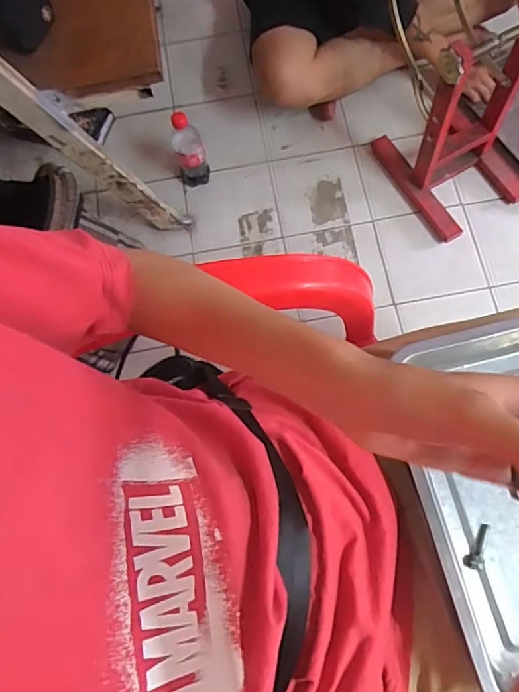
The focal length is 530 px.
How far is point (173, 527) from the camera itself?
15.14 inches

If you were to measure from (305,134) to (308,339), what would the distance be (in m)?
1.152

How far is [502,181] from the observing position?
1208 mm

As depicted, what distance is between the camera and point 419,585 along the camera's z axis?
476 millimetres

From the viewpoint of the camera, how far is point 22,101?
0.823 metres

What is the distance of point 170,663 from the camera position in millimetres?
344

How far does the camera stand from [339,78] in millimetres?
1149

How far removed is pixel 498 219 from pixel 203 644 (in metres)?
1.118

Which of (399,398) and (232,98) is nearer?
(399,398)

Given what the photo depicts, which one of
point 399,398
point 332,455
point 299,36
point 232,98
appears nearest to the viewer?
point 399,398

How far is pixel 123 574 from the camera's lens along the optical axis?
34.2 cm

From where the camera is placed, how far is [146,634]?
1.114 feet

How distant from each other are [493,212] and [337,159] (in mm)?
391

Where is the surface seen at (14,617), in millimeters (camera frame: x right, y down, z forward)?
(-111, 124, 255)

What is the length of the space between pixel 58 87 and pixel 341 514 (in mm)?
788

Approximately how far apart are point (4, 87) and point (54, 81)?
9.1 centimetres

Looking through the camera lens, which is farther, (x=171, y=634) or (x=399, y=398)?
(x=171, y=634)

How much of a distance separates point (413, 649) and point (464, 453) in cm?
28.8

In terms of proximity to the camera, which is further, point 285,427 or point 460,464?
point 285,427

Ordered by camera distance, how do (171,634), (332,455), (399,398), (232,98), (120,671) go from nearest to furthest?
1. (399,398)
2. (120,671)
3. (171,634)
4. (332,455)
5. (232,98)

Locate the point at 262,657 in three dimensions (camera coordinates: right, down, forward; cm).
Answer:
(0.3, 21.2, 37.0)

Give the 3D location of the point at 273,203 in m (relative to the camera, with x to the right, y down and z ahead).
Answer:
(0.036, -0.344, 1.255)

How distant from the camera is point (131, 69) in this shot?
845 mm
